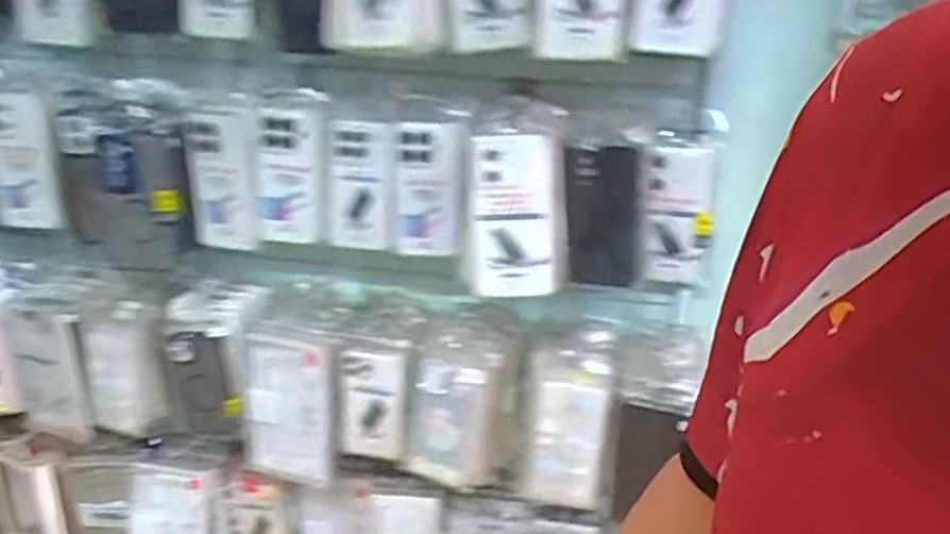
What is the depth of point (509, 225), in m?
0.756
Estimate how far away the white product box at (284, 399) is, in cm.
96.9
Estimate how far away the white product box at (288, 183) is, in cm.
93.2
